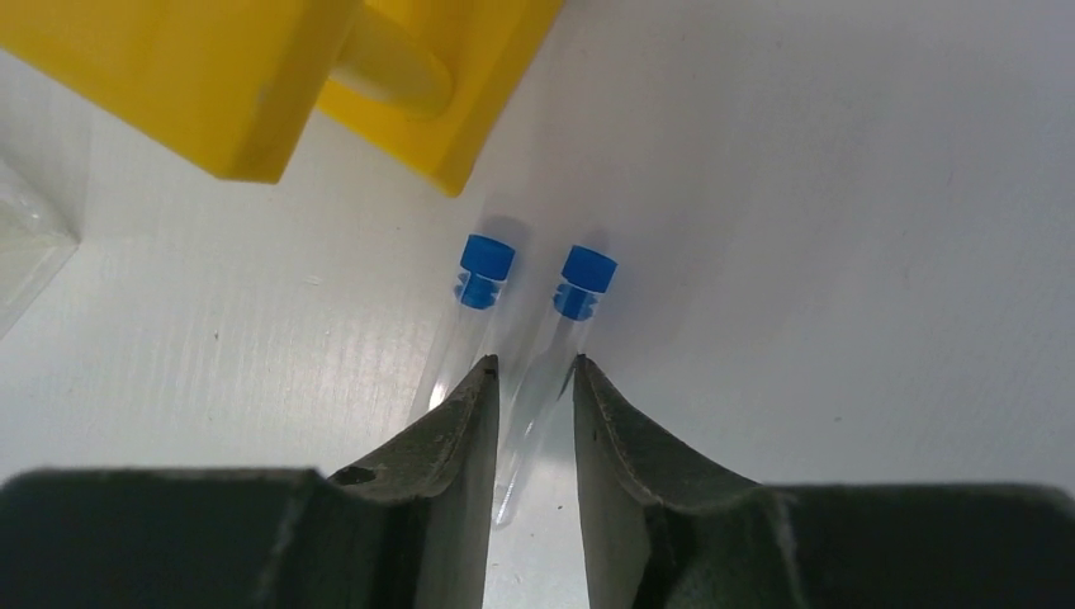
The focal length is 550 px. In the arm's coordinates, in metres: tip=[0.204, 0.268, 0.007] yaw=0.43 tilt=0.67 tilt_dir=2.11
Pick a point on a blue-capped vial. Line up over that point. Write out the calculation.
Blue-capped vial: pixel (487, 259)
Where the gripper would land: (537, 361)
Gap right in the picture ≈ -0.012 m
Gap up in the picture ≈ 0.030 m
Picture right, in the arm's axes = (cos(yaw), sin(yaw)) = (cos(0.43), sin(0.43)) = (0.909, 0.417)
Picture up, in the arm's axes = (-sin(yaw), cos(yaw)) = (-0.417, 0.909)
Move = gap right × picture right + gap up × picture up = -0.012 × (0.909, 0.417) + 0.030 × (-0.417, 0.909) = (-0.023, 0.022) m
Target = tip + move = (0.204, 0.268) + (-0.023, 0.022) = (0.181, 0.290) m
Length of the move = √((-0.023)² + 0.022²) = 0.032 m
Lined up already (within 0.02 m)? 0.032 ≥ 0.02, so no
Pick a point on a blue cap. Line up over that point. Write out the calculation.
Blue cap: pixel (587, 272)
Where the gripper would land: (537, 361)
Gap right in the picture ≈ 0.013 m
Gap up in the picture ≈ 0.026 m
Picture right, in the arm's axes = (cos(yaw), sin(yaw)) = (cos(0.43), sin(0.43)) = (0.909, 0.417)
Picture up, in the arm's axes = (-sin(yaw), cos(yaw)) = (-0.417, 0.909)
Move = gap right × picture right + gap up × picture up = 0.013 × (0.909, 0.417) + 0.026 × (-0.417, 0.909) = (0.001, 0.029) m
Target = tip + move = (0.204, 0.268) + (0.001, 0.029) = (0.205, 0.297) m
Length of the move = √(0.001² + 0.029²) = 0.029 m
Lined up already (within 0.02 m)? 0.029 ≥ 0.02, so no
